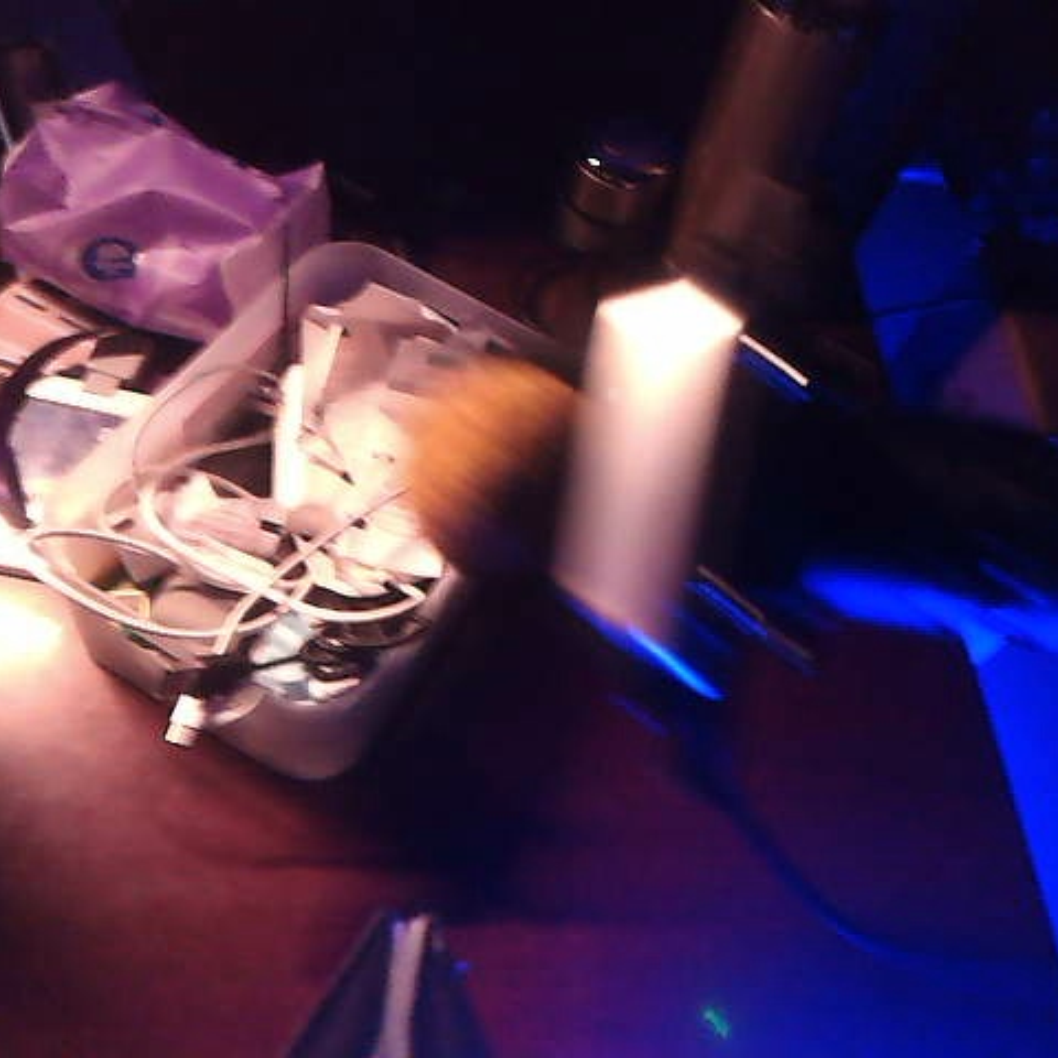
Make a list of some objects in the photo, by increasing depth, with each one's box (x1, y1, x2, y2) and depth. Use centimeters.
1. white cable: [24, 527, 313, 639]; 38.0 cm
2. white cable: [137, 467, 271, 591]; 39.9 cm
3. clear plastic bin: [46, 242, 558, 778]; 40.1 cm

